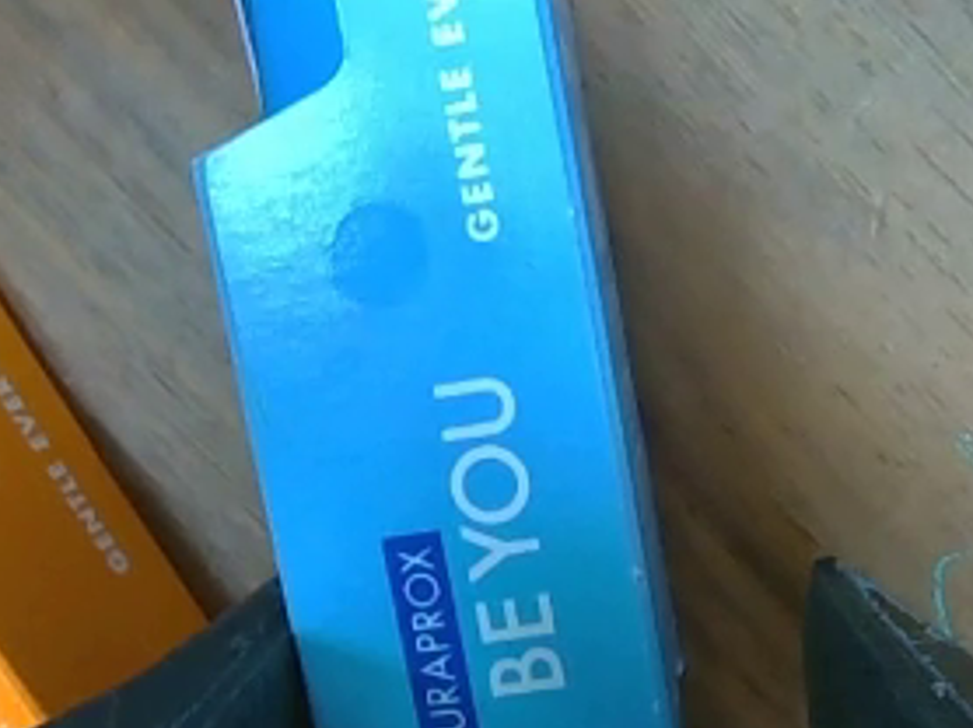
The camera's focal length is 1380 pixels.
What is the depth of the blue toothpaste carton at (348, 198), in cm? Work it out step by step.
Actual span ≈ 3.3 cm
Edges: (209, 223), (588, 156)
Span in pixels = √((588 - 209)² + (223 - 156)²) = 385 px
Distance = focal length · actual span / span in pixels = 1380 · 3.3 / 385 = 11.8 cm
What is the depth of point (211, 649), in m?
0.116
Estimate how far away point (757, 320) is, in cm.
15.0
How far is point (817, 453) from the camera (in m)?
0.152
